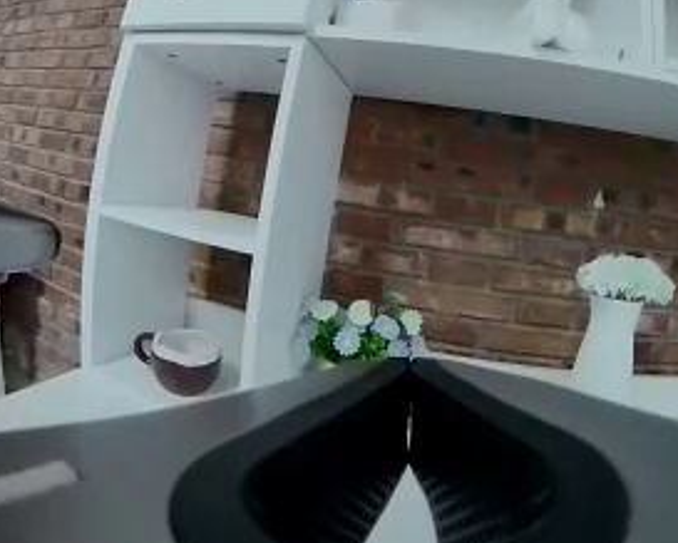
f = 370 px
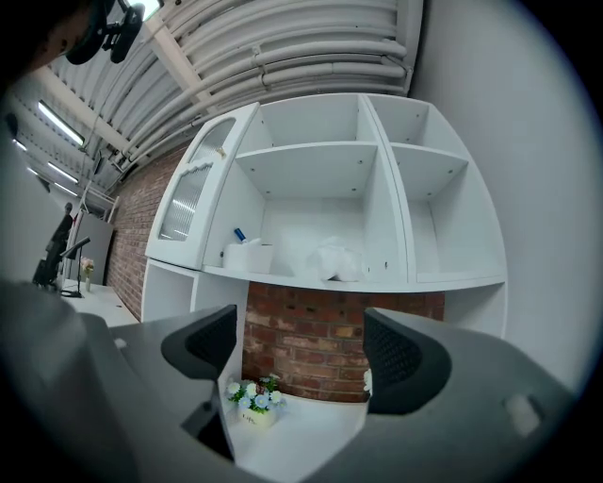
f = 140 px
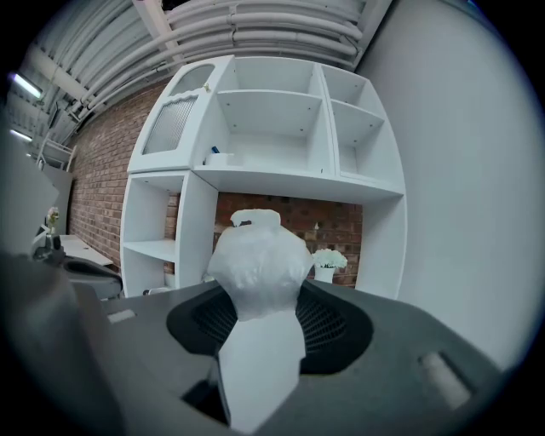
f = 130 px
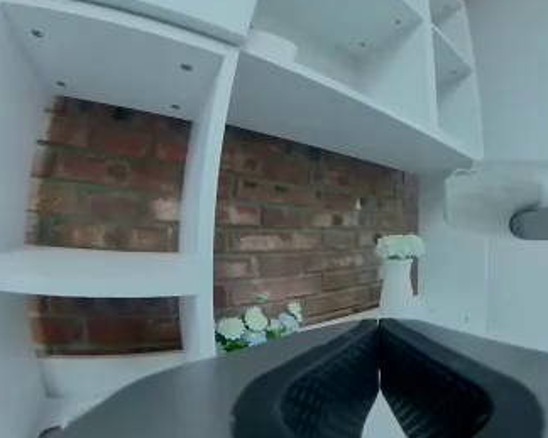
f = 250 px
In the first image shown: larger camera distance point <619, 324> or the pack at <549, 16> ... point <619, 324>
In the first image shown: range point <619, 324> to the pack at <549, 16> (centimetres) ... 41.2
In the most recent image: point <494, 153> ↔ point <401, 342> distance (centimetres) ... 105.5
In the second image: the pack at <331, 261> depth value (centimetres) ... 21.4
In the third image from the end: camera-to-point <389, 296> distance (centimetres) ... 45.0
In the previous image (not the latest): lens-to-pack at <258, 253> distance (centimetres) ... 7.6
